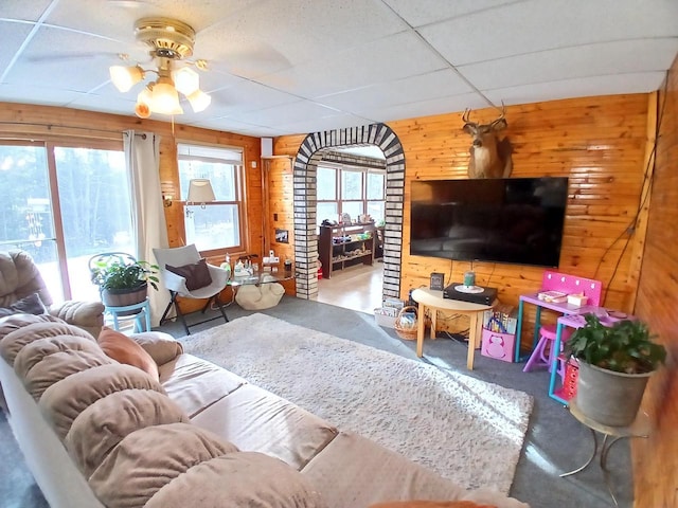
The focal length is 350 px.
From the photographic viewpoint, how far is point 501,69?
2170mm

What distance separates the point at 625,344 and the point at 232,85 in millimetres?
2751

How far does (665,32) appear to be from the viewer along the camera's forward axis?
1641 mm

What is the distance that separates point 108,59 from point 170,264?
85.5 inches

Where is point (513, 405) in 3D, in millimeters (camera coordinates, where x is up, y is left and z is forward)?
(-1029, -1180, 2367)

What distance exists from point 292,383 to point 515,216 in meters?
2.29

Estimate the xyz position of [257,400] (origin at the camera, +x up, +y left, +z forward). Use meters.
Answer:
(-0.72, 0.40, 1.71)

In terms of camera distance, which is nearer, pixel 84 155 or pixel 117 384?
pixel 117 384

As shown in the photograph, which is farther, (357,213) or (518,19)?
(357,213)

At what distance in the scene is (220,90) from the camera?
263cm

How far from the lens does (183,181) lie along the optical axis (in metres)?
4.16

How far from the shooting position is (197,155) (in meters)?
4.26

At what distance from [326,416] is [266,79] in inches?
90.1

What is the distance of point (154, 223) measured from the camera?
12.3 ft

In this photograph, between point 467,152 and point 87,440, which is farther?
point 467,152

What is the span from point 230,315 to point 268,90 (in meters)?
2.62

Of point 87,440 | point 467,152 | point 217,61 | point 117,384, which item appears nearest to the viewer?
point 87,440

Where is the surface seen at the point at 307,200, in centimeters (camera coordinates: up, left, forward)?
(71, 41, 463)

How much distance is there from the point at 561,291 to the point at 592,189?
85 centimetres

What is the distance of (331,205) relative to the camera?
7.11 meters

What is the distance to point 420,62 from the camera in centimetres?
209

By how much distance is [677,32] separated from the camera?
1.63m

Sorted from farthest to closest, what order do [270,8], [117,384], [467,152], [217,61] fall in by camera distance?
[467,152] → [217,61] → [270,8] → [117,384]
